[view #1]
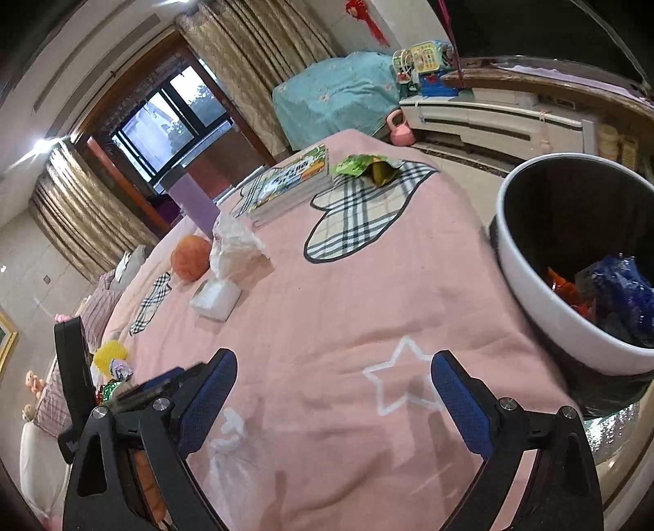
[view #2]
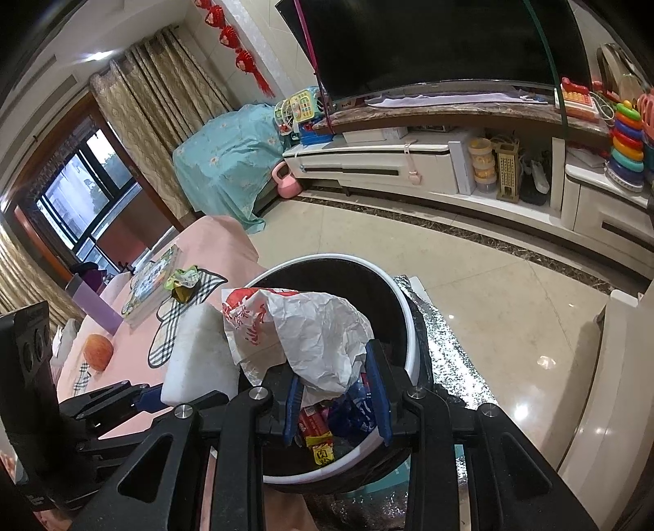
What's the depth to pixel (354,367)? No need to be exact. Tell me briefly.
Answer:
Around 10 centimeters.
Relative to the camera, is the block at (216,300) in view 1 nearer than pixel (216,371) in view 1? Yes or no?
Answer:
No.
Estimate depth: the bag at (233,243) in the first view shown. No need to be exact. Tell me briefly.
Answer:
About 28 centimeters.
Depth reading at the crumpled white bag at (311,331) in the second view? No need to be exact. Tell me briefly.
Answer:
9 centimeters.
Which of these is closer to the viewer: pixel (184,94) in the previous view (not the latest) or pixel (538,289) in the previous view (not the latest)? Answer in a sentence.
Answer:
Pixel (538,289) in the previous view (not the latest) sits closer.
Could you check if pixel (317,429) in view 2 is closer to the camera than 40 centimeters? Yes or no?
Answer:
Yes.
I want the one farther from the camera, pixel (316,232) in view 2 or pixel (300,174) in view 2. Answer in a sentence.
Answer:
I'd go with pixel (300,174) in view 2.
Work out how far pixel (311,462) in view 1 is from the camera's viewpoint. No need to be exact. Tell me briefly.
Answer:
About 13 centimeters from the camera.
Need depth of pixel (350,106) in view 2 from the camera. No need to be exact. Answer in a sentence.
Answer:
It's roughly 109 centimeters from the lens.
